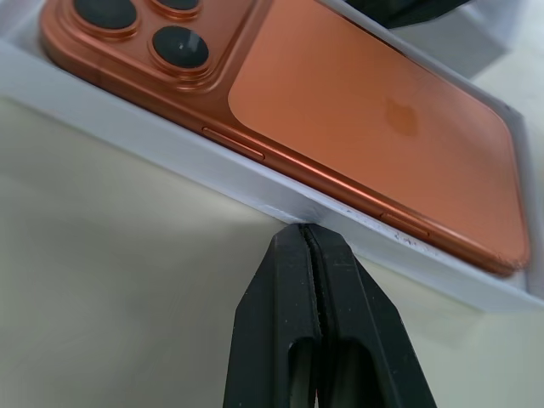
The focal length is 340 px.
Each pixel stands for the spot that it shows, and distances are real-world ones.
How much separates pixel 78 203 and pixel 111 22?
4.5 cm

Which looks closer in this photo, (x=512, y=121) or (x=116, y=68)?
(x=116, y=68)

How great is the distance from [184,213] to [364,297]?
0.053 m

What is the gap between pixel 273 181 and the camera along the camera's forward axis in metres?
0.087

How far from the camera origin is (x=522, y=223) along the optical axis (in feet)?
0.379

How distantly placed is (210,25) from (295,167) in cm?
4.8

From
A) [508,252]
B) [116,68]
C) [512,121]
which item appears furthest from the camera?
[512,121]

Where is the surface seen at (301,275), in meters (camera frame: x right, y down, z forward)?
(0.006, 0.014, 0.067)

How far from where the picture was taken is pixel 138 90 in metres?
0.078

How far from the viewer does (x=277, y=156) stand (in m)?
0.085

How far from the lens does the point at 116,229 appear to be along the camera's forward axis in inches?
3.37

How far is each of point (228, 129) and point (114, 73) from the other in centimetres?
2.9

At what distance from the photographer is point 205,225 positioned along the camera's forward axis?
0.308 feet

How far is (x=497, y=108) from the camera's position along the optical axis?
0.146m

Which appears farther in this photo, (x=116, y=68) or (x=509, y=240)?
(x=509, y=240)

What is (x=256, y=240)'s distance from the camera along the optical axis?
97 mm

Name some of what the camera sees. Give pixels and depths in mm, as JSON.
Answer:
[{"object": "white box", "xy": [254, 191], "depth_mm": 92}]

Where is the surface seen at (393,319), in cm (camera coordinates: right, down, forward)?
(2.2, 2.1, 6.1)
